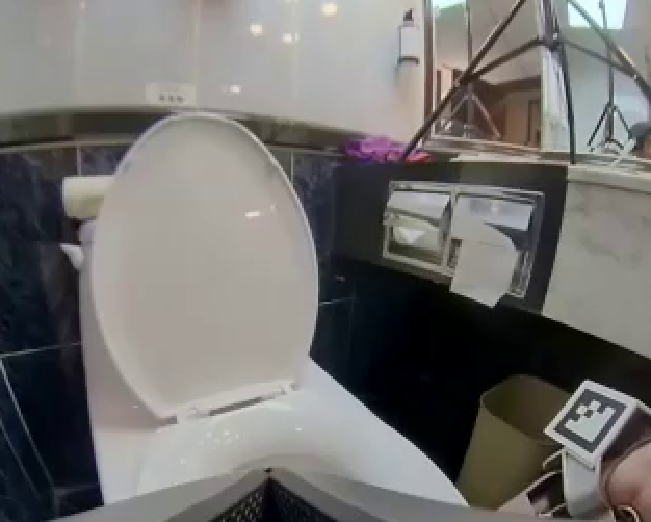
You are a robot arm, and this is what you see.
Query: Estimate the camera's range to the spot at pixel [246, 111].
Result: 65.6 cm
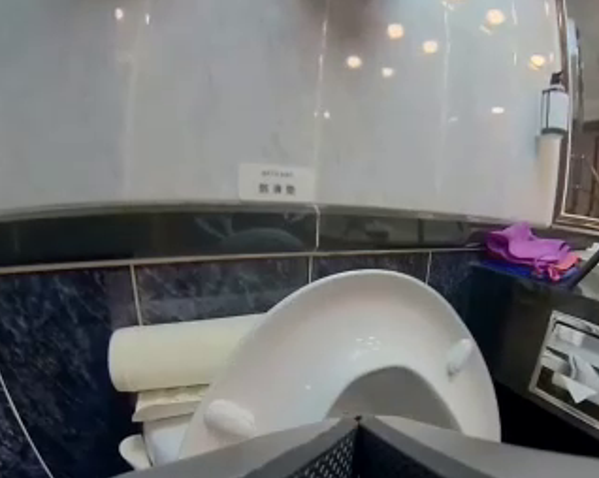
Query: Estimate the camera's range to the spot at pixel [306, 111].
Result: 37.1 cm
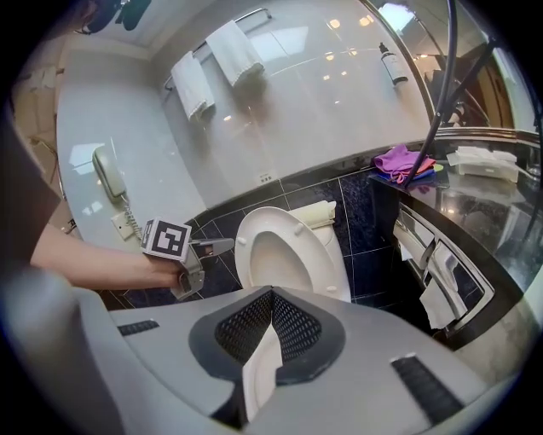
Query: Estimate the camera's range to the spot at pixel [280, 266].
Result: 43.6 cm
